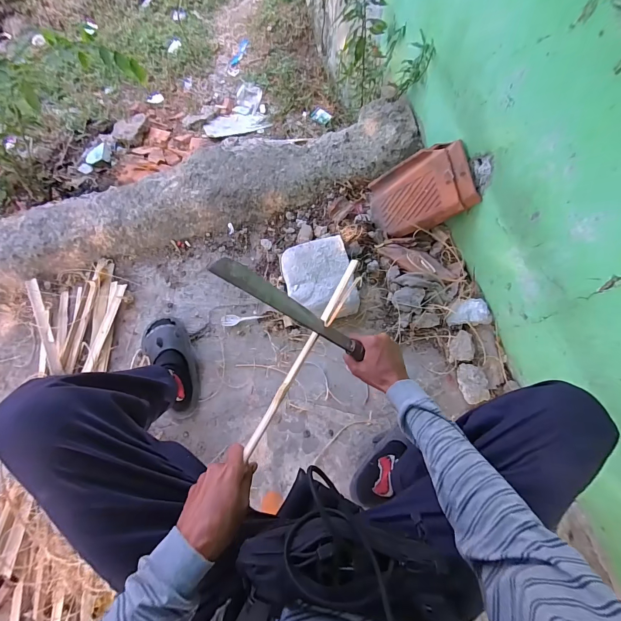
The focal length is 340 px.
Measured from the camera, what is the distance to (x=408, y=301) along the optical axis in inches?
39.21

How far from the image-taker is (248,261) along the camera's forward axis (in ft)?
3.63

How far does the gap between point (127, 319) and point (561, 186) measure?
1.15m

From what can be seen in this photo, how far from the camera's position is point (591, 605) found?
0.29 m

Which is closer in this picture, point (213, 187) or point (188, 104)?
point (213, 187)

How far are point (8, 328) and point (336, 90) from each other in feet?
6.03

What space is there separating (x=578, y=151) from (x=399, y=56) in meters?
0.82

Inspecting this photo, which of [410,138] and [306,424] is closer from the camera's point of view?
[306,424]

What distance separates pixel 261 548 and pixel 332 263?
2.434 feet

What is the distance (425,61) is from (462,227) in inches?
20.29

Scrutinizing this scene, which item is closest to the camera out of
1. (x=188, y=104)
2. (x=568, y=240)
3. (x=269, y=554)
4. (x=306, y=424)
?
(x=269, y=554)

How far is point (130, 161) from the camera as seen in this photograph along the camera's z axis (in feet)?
5.79

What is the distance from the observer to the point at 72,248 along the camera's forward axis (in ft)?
3.47

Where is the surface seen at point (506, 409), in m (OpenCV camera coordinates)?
(0.305, 0.155, 0.523)

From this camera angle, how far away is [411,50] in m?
1.06

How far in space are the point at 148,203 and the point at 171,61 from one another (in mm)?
1757

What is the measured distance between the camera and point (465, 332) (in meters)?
0.96

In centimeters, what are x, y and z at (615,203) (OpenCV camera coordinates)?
(51.7, -18.2, 57.0)

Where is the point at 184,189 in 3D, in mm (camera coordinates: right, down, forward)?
(-420, -402, 1115)

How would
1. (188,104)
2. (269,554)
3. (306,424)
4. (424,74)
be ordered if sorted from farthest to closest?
(188,104), (424,74), (306,424), (269,554)

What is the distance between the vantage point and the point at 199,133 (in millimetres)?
1854

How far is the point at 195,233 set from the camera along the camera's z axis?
113.2cm

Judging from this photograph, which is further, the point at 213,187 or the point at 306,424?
the point at 213,187
